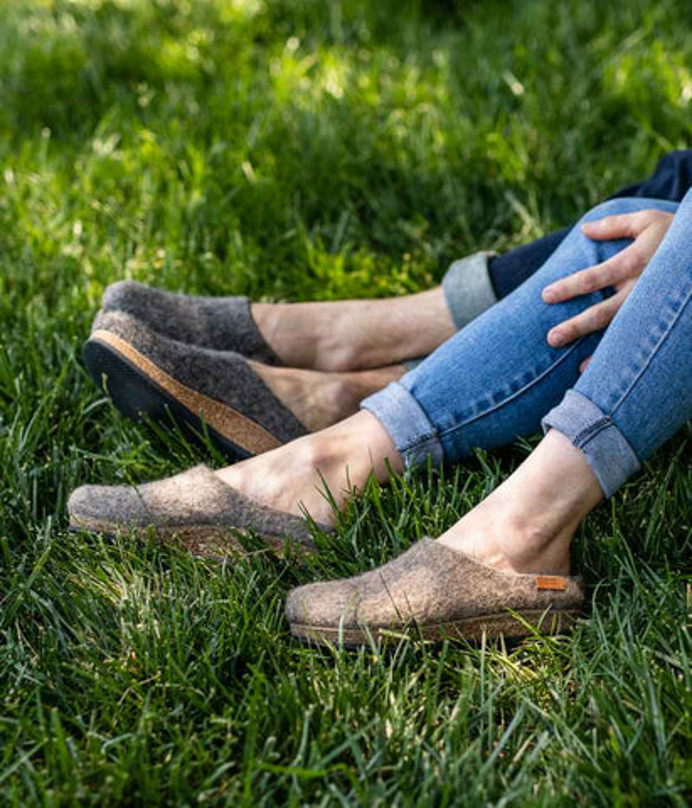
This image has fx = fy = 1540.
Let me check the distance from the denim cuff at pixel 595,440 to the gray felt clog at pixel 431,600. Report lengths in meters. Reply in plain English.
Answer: My estimate is 0.21 m.
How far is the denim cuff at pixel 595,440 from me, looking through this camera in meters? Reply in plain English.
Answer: The depth is 1.40 m.
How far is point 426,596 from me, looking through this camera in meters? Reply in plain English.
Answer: The camera is 1.36 m from point 426,596.
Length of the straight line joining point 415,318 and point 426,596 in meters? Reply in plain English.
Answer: 0.44 m
